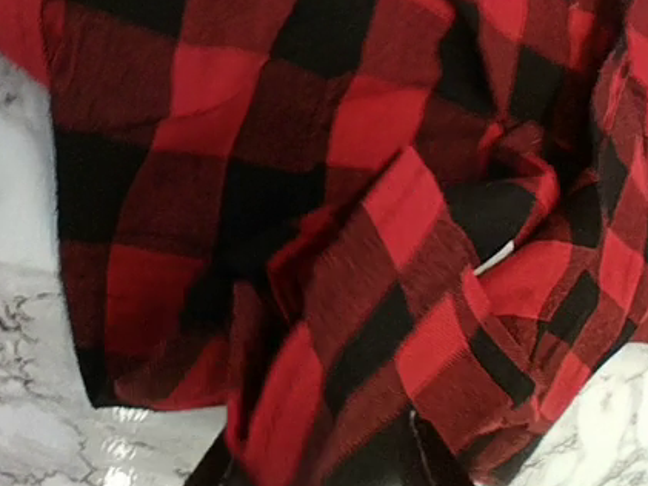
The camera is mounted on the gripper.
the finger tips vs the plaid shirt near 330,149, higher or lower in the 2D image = Lower.
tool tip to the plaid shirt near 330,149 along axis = 12.3cm.
